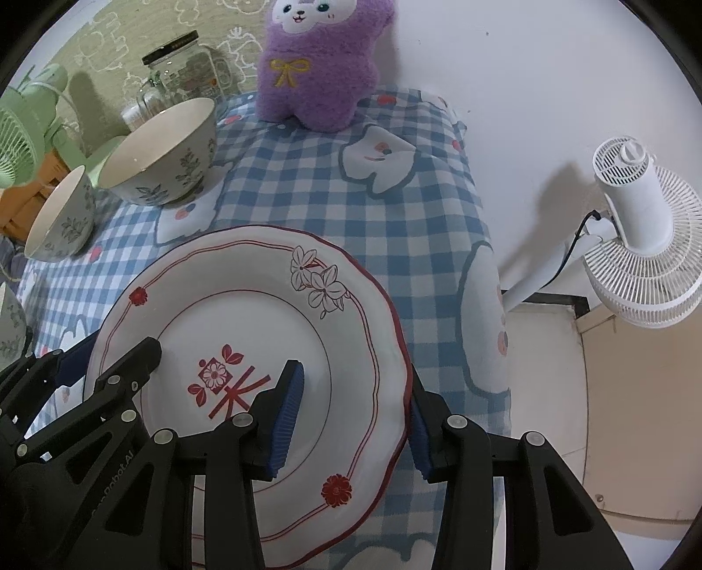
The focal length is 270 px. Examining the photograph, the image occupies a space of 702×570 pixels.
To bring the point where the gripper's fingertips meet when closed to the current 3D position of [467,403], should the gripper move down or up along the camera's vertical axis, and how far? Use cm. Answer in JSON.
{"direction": "down", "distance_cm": 2.2}

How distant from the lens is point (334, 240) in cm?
18.1

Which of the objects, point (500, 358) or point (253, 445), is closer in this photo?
point (253, 445)

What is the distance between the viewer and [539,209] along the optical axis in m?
0.456

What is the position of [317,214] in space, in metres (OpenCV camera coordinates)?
(-0.023, -0.064, 0.191)

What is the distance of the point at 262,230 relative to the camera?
138mm

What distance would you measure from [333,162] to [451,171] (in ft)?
0.326

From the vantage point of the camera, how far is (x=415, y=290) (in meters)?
0.165

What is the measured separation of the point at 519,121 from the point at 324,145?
0.322 metres

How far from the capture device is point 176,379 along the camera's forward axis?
0.401 feet

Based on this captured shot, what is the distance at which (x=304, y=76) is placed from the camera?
0.180 meters

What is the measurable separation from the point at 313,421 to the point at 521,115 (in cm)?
46.6

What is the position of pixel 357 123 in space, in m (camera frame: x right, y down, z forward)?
(0.009, -0.181, 0.234)

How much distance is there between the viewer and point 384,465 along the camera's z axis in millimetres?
79

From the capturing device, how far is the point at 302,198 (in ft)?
0.648

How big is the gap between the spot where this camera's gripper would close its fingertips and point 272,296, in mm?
58

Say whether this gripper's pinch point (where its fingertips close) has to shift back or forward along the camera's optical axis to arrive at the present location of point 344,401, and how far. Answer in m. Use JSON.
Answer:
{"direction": "back", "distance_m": 0.024}

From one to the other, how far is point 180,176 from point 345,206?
135 mm

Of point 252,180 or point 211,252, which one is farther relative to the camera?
point 252,180

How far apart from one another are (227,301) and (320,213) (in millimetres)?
93

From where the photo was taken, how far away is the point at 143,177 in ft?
0.454

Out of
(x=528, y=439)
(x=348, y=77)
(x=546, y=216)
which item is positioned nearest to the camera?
(x=528, y=439)

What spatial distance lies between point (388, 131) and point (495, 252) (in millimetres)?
541

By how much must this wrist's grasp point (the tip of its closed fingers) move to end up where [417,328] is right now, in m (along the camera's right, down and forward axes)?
(0.039, -0.020, 0.026)

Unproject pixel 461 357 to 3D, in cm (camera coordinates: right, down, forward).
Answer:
(6.5, 3.3, 14.5)

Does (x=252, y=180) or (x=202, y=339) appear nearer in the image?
(x=202, y=339)

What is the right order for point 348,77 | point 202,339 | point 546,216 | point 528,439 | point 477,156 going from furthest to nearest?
point 546,216 → point 477,156 → point 348,77 → point 202,339 → point 528,439
